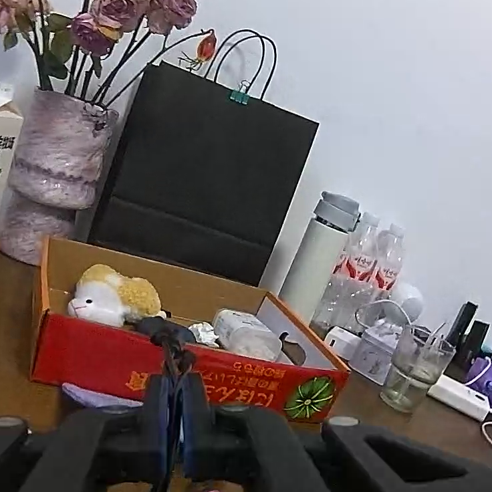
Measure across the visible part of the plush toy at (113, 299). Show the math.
Real size ≈ 9.7 cm
Endpoints: (76, 285), (155, 315)
Size in pixels = √((155 - 76)² + (315 - 285)²) = 85 px
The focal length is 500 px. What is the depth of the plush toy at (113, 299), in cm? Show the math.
Depth = focal length × real size / size in pixels = 500 × 9.7 / 85 = 57.1 cm
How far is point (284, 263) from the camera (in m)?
0.865
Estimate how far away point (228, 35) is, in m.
0.725
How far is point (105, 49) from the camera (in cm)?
54.7
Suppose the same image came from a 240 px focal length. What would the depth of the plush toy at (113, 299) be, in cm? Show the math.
Depth = focal length × real size / size in pixels = 240 × 9.7 / 85 = 27.4 cm
